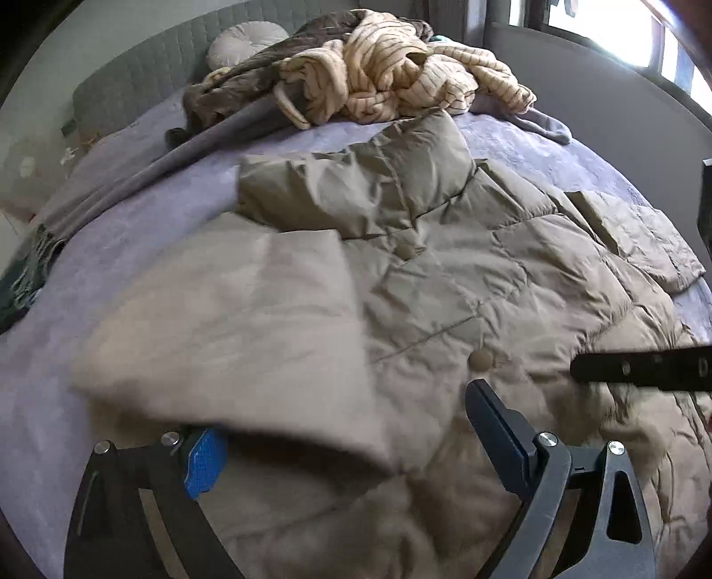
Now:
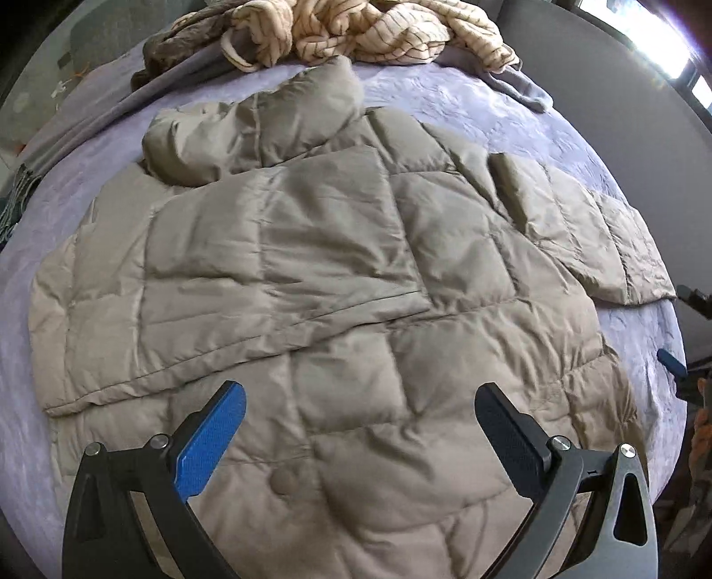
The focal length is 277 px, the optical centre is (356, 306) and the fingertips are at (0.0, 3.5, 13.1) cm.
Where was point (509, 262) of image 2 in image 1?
[620, 279]
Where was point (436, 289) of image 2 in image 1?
[597, 305]
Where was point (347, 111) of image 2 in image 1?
[468, 163]
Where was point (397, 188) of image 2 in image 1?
[535, 231]
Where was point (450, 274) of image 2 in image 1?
[599, 293]
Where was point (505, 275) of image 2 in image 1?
[622, 289]
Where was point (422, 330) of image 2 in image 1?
[604, 338]
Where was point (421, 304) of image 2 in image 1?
[595, 319]
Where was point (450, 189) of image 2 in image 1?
[565, 228]
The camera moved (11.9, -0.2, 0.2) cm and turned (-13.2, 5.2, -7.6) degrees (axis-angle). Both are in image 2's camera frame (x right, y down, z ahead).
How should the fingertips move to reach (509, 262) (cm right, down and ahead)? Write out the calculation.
In image 1: (620, 279)
Lens distortion: too large to triangulate
Depth: about 17.7 cm
Right of the camera: about 11.1 cm
Down from the camera: about -3.1 cm
Offset = (right, down, depth) - fingertips = (11.1, -3.1, 17.7) - (0.0, 3.5, 13.1) = (11.1, -6.6, 4.6) cm
Between the fingers? no
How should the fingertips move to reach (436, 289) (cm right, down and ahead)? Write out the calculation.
In image 1: (597, 305)
Lens distortion: too large to triangulate
Depth: about 16.2 cm
Right of the camera = (x - centre x) * depth / focal length = (436 - 356) * 16.2 / 277 = 4.7 cm
Down from the camera = (y - centre y) * depth / focal length = (289 - 306) * 16.2 / 277 = -1.0 cm
Offset = (right, down, depth) - fingertips = (4.7, -1.0, 16.2) - (0.0, 3.5, 13.1) = (4.7, -4.5, 3.1) cm
Between the fingers? no
